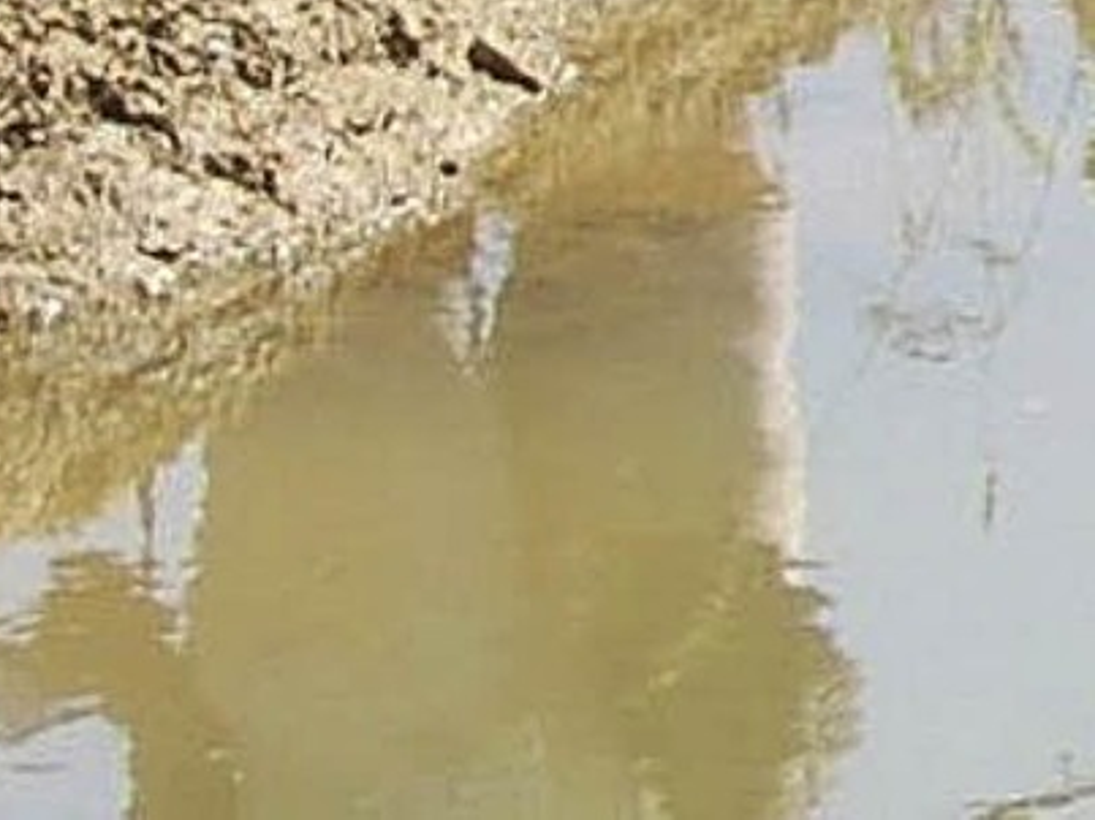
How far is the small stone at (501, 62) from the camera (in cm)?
1010.8
